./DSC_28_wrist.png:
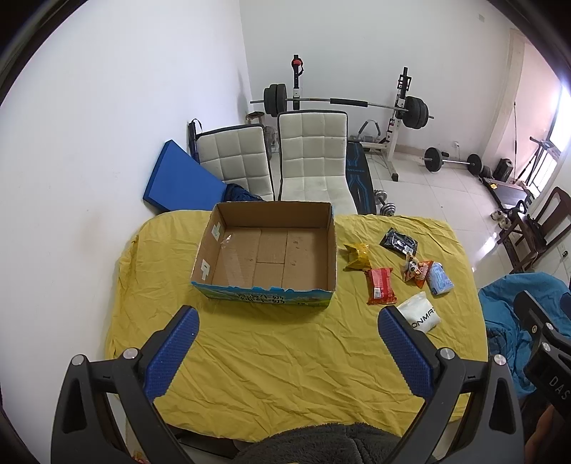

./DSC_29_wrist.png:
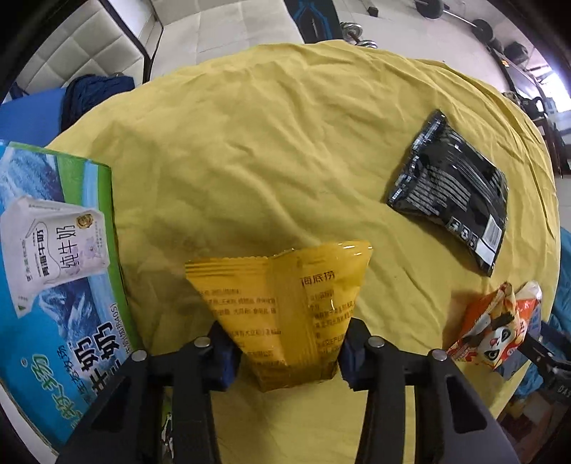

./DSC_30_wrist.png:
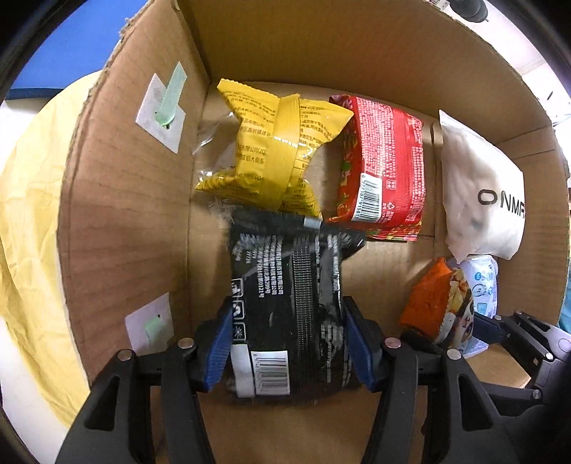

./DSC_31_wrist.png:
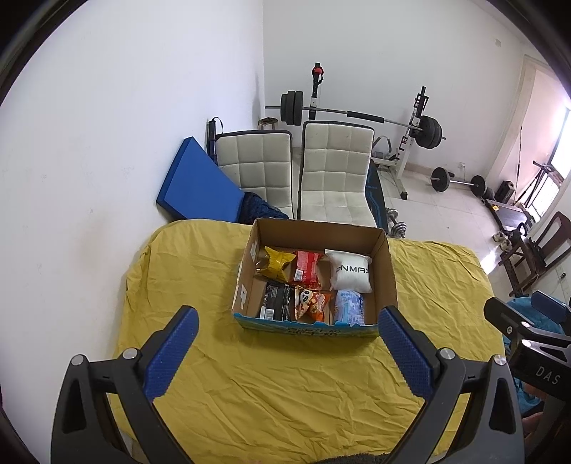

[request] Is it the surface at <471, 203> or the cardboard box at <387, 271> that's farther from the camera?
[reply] surface at <471, 203>
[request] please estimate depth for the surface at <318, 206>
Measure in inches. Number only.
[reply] 47.3
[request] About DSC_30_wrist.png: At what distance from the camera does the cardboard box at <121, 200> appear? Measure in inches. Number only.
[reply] 2.9
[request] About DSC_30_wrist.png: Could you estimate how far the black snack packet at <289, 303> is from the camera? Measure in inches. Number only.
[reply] 4.0
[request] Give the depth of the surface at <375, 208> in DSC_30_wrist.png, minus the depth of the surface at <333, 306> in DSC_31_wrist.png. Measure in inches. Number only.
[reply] -15.5
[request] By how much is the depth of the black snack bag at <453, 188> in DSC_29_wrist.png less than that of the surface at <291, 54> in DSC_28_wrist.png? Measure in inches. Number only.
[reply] 55.9
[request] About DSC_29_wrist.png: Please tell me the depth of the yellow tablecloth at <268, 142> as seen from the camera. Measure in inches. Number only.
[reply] 3.9
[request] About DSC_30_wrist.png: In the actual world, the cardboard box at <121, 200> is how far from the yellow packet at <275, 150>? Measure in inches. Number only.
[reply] 2.8
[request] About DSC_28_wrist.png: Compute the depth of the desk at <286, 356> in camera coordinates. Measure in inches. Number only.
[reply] 18.5
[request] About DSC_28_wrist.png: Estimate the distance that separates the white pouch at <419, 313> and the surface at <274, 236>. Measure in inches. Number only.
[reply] 18.2
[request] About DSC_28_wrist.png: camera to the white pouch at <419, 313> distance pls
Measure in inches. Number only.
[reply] 17.8
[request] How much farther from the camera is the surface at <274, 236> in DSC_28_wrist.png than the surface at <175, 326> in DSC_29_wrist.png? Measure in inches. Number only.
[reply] 21.8
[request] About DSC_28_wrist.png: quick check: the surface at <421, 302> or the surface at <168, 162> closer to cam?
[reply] surface at <421, 302>
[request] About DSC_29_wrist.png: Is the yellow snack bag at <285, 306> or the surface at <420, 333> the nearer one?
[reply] yellow snack bag at <285, 306>
